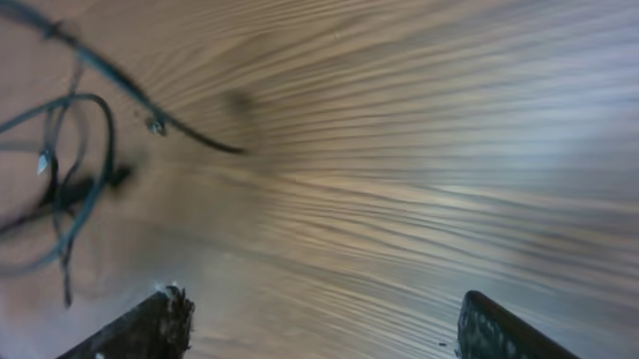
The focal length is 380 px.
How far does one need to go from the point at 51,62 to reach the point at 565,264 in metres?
0.713

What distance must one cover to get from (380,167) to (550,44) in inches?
4.91

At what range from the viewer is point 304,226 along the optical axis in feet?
1.006

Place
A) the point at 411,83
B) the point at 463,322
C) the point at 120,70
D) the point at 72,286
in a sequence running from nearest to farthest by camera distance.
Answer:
1. the point at 463,322
2. the point at 411,83
3. the point at 120,70
4. the point at 72,286

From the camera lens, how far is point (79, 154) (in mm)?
542

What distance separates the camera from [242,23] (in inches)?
13.34

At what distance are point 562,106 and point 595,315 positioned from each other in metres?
0.113

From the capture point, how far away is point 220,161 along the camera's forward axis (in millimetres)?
364

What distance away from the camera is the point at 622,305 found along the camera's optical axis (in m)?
0.188

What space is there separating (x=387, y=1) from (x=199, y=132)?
223 millimetres

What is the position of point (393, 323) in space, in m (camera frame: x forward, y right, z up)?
(0.264, 0.052, -0.102)

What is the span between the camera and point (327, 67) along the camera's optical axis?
0.940 ft

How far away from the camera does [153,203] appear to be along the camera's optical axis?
0.434 metres

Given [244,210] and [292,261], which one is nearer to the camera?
[292,261]

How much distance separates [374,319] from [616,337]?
0.465ft

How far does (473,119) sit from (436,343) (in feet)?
0.484

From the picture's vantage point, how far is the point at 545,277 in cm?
20.7

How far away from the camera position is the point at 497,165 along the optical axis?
0.219 m

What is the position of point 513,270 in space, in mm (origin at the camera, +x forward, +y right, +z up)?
(217, 114, -53)

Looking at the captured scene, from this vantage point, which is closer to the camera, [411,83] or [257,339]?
[411,83]

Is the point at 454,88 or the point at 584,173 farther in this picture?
the point at 454,88

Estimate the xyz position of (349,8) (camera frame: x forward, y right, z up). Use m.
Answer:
(0.272, 0.022, 0.126)

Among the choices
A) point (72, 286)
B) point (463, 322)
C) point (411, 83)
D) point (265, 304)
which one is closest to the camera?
point (463, 322)
